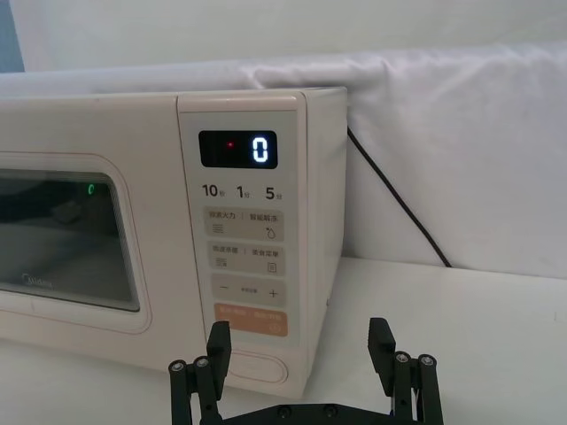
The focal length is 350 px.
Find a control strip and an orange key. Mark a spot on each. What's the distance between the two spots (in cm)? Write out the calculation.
Control strip: pixel (244, 235), depth: about 24.3 cm
Orange key: pixel (252, 320), depth: about 26.7 cm
Gap in the image plane: about 6.7 cm
Depth gap = 26.7 - 24.3 = 2.4 cm
Distance = sqrt(gap in the image plane^2 + depth gap^2) = sqrt(6.7^2 + 2.4^2) = 7.1 cm
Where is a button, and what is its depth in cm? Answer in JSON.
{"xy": [257, 367], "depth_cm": 28.3}
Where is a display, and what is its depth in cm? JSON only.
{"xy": [260, 149], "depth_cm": 21.9}
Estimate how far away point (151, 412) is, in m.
0.296
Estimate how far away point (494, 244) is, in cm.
48.5
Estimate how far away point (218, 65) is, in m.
0.507
